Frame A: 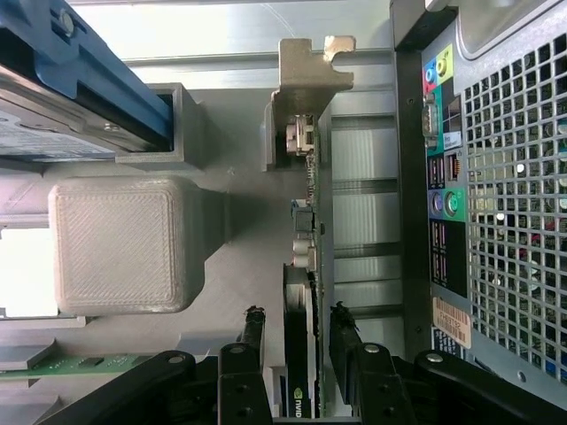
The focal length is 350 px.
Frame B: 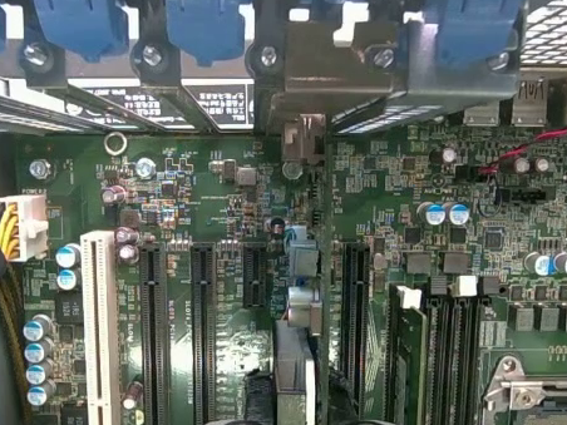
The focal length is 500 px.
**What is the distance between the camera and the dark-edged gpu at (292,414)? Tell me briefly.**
Around 5.1 inches.

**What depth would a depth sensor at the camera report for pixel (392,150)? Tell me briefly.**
Roughly 7.9 inches from the viewpoint.

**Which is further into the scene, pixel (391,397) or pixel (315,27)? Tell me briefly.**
Pixel (391,397).

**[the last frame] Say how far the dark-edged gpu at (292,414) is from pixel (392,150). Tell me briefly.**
The distance is about 4.5 inches.

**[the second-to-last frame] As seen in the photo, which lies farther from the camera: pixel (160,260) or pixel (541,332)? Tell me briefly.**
Pixel (541,332).

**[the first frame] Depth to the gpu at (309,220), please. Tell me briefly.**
It's about 5.4 inches away.

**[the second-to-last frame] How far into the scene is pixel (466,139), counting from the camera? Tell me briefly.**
About 6.3 inches.

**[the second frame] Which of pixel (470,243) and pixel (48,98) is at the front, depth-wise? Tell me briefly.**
Pixel (48,98) is closer to the camera.

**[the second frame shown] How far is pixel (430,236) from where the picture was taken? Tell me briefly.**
The camera is 8.0 inches from pixel (430,236).

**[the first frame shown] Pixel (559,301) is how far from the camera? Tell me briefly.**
The camera is 4.4 inches from pixel (559,301).

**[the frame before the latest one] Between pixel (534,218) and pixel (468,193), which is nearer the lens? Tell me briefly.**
Pixel (534,218) is nearer the lens.

